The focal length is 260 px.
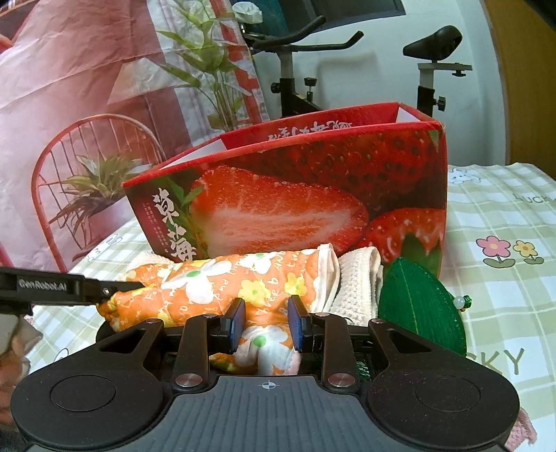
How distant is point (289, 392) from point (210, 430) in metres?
0.02

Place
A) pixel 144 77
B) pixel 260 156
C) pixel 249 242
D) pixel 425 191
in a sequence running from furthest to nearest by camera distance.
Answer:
pixel 144 77, pixel 249 242, pixel 260 156, pixel 425 191

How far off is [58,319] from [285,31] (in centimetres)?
170.5

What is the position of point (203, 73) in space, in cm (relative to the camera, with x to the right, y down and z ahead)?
(-21.6, -58.3, 73.6)

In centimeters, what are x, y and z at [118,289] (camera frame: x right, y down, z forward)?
(-11.4, 3.5, 17.4)

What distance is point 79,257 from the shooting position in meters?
0.55

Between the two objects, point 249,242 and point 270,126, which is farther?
point 270,126

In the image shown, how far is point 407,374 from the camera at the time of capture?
54 millimetres

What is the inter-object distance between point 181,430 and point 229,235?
0.646 ft

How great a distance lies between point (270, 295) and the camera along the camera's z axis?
0.489ft

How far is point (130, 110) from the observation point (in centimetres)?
58.8

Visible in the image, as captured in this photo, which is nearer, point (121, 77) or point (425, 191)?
point (425, 191)

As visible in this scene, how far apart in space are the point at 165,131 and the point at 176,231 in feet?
1.90

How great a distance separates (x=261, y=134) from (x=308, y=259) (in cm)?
29.7

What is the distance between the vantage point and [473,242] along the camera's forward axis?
20.1 centimetres

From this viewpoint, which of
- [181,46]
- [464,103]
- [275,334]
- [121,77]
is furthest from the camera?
[464,103]

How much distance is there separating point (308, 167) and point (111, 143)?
63.6 cm

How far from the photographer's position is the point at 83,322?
0.884 ft

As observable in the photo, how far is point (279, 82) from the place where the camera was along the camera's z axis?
104.7cm

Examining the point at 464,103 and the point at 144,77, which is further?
the point at 464,103

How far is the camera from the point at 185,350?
70 mm

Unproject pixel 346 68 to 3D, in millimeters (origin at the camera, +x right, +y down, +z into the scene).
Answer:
(385, -839, 1003)

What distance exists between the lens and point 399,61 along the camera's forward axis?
0.83 m
